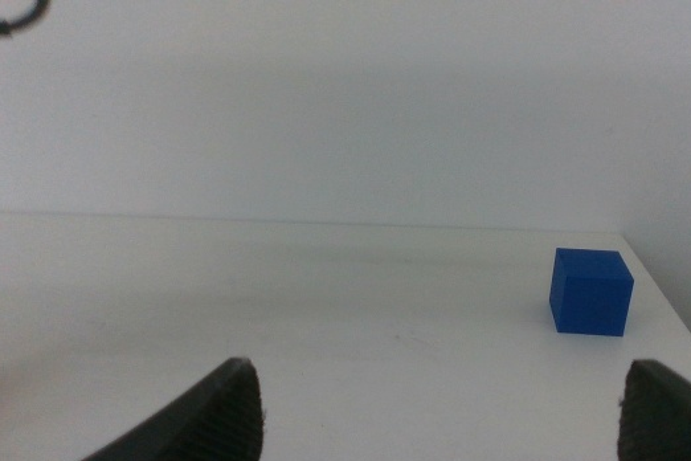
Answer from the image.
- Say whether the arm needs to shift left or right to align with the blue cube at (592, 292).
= right
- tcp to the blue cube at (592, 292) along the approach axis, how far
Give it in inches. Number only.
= 12.9
